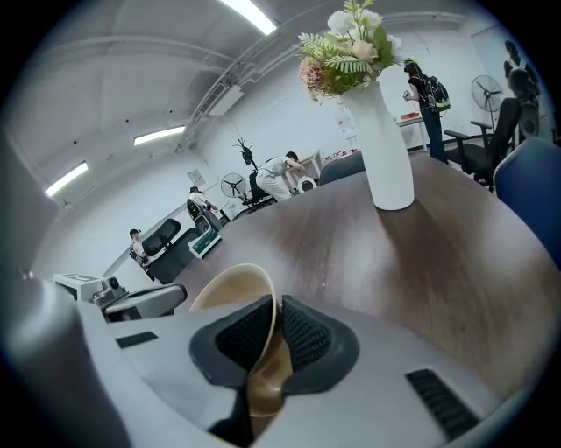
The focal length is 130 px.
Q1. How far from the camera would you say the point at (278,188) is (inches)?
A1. 73 inches

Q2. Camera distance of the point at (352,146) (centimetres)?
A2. 227 centimetres

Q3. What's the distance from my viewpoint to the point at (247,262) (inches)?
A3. 14 inches

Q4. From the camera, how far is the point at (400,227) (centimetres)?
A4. 18 centimetres

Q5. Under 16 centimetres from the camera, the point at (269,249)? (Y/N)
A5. N

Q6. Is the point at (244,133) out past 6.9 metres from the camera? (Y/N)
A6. N

